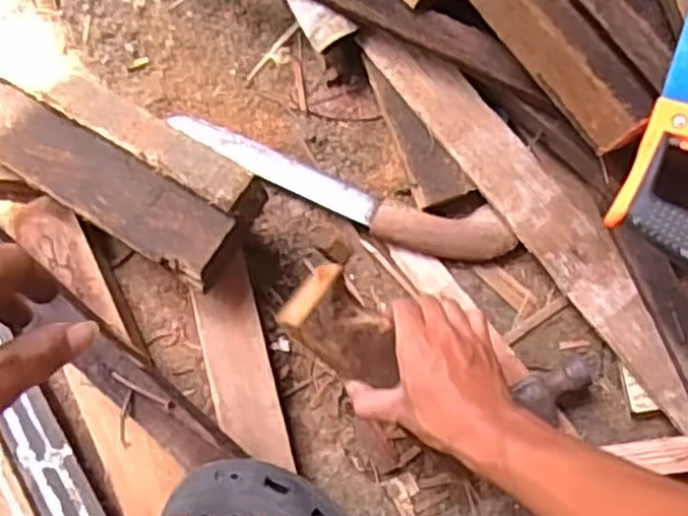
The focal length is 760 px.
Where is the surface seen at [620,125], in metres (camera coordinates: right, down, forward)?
(0.201, -0.097, 0.553)

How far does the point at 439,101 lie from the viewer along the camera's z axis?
0.687 m

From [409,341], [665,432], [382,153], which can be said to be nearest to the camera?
[409,341]

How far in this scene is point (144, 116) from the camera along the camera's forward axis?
2.084 feet

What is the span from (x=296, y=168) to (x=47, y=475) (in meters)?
0.351

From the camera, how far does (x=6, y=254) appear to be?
0.316 m

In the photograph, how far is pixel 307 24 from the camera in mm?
686

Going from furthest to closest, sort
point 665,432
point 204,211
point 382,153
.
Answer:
point 382,153
point 665,432
point 204,211

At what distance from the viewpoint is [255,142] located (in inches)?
29.29

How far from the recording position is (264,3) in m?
0.775

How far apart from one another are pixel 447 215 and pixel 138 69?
34.4 cm

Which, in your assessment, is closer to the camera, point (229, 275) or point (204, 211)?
point (204, 211)

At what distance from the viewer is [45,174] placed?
64.3 centimetres

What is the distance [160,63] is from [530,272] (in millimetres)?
420

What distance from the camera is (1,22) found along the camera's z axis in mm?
776

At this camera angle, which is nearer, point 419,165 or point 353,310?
point 353,310

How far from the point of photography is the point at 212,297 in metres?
0.675

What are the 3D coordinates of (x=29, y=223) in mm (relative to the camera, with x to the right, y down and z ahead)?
(-281, -30, 688)

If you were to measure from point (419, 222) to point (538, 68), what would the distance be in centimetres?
18.3

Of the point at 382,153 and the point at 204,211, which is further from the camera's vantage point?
the point at 382,153

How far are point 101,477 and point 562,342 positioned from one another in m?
0.428

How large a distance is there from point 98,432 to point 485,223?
385 millimetres

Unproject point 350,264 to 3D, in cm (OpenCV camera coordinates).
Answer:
(0.6, 0.6, 73.8)
